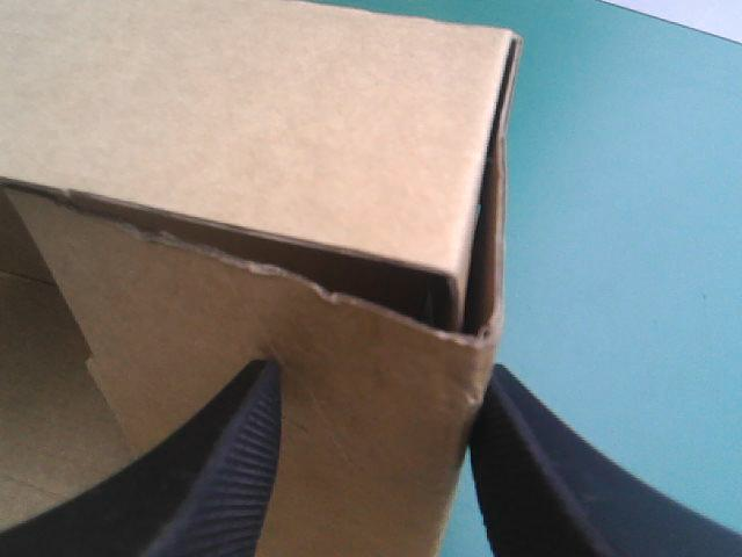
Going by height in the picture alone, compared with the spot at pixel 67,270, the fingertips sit lower.
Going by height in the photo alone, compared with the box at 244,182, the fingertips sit lower.
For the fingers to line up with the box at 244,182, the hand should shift 26 mm to the left.
